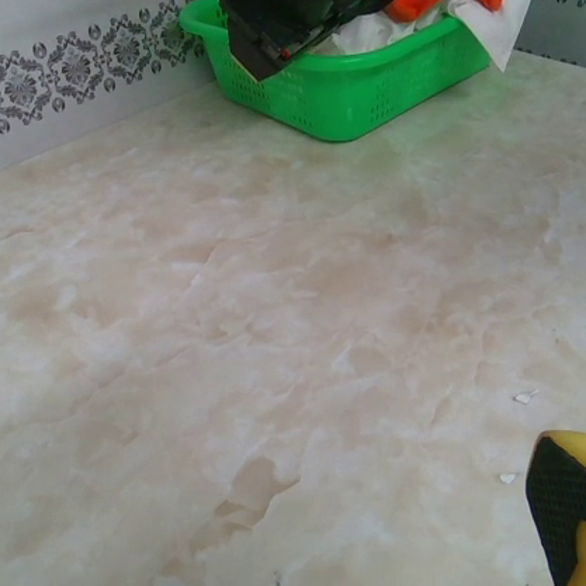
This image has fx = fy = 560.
Question: how far till the fingertips are even with the green basket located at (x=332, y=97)
Answer: 439 mm.

Question: Relative to the hand, does the green basket fall on the left or right?
Answer: Right.

